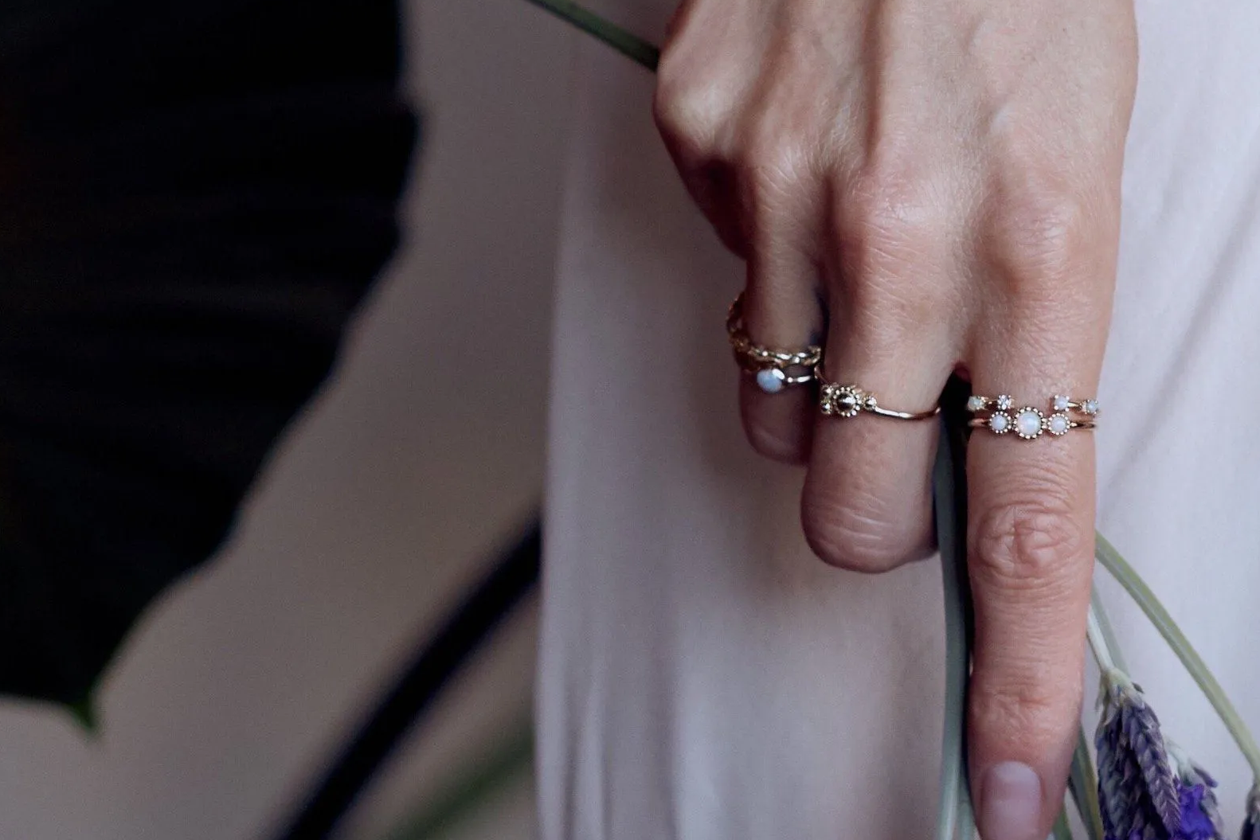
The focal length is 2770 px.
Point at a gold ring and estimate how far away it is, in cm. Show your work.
Pixel: (1033, 416)
Endpoints: (970, 416), (1096, 416)
Size in the image = 1096 − 970 = 126 px
Actual size ≈ 1.9 cm
Distance from the camera = focal length × actual size ÷ size in the image = 2770 × 1.9 ÷ 126 = 41.8 cm
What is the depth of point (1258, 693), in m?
0.48
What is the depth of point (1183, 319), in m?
0.47
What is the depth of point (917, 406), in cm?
41.0
